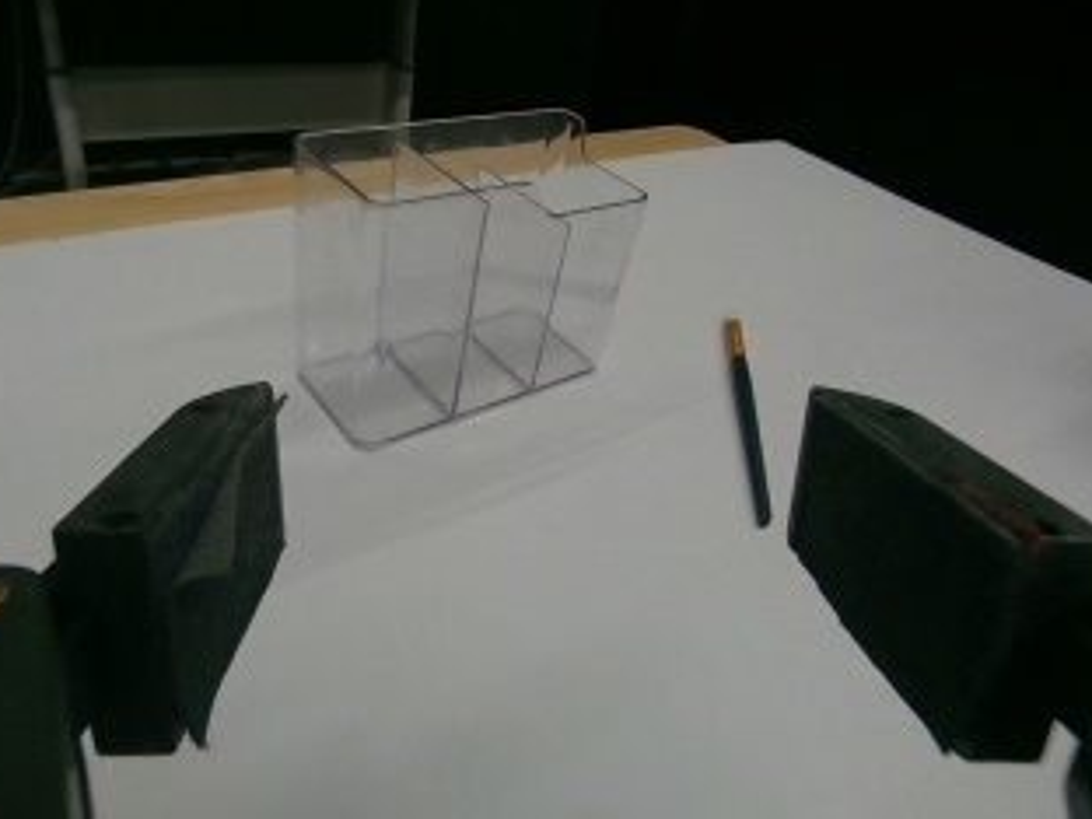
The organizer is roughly 131 millimeters across.
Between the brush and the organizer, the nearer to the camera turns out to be the organizer.
